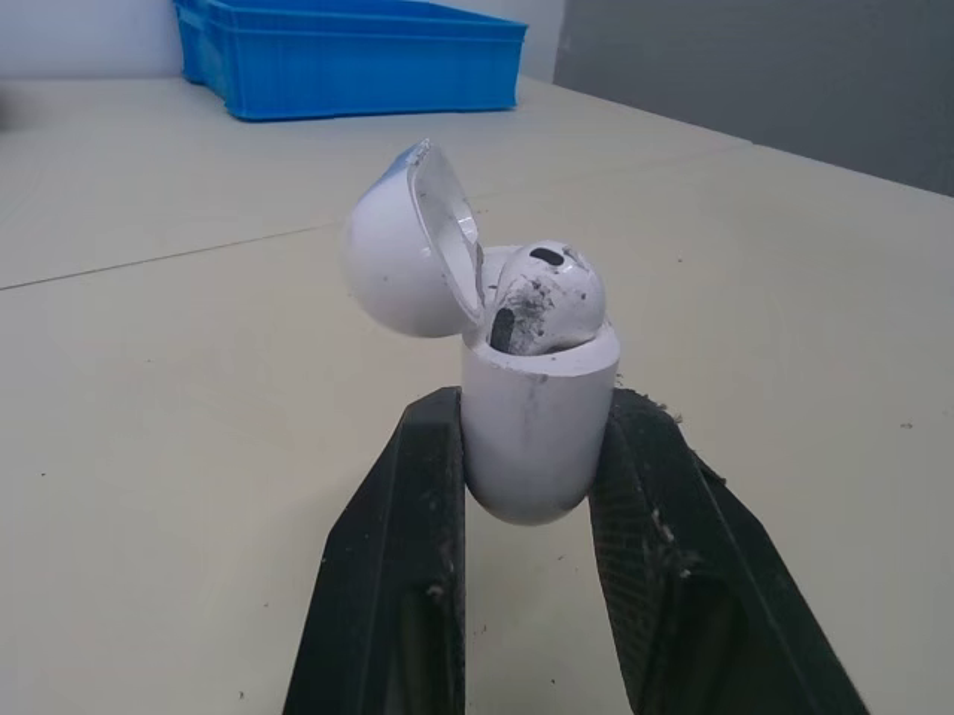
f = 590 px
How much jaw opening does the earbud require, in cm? 1.3
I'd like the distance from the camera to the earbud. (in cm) 7.0
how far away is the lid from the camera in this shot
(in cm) 6.6
